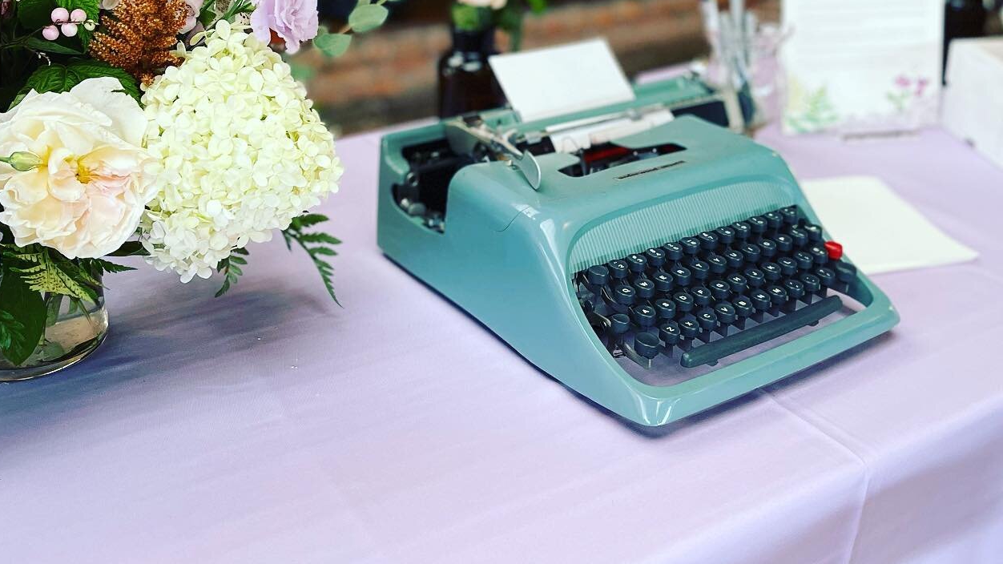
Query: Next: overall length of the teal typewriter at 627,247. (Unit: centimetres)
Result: 42 cm
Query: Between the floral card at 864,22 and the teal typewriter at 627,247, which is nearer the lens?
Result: the teal typewriter
